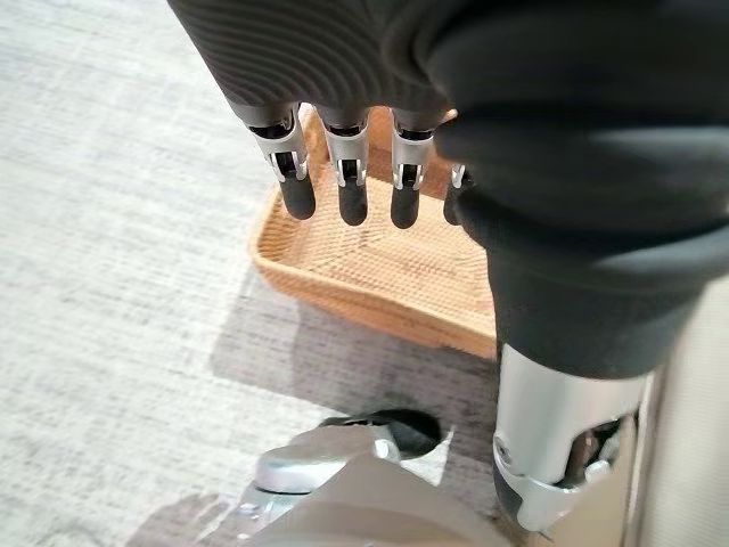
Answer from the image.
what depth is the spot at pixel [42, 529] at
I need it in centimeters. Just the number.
49.4

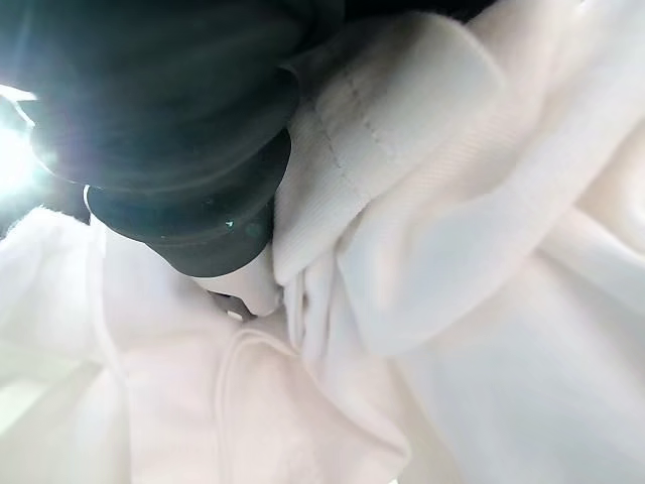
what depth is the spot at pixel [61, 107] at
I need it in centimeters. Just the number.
4.7

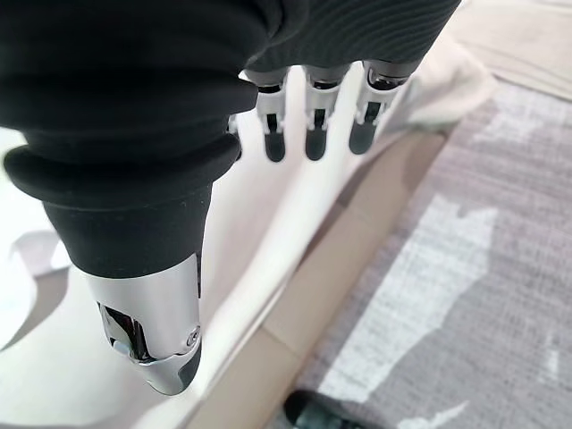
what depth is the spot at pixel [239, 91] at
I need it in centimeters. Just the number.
6.4

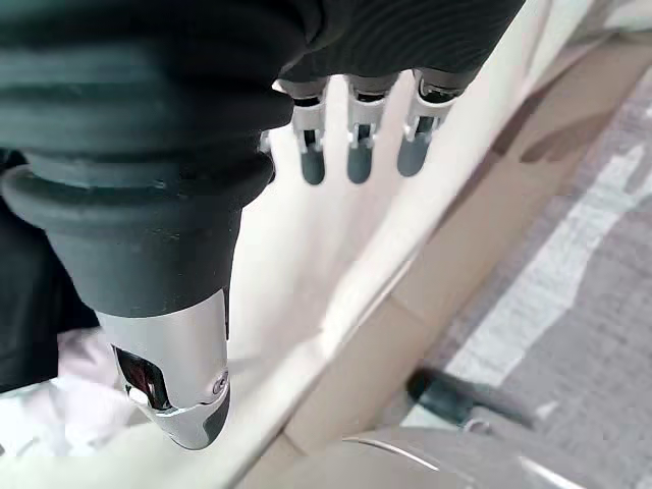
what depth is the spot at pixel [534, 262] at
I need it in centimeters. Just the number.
56.2

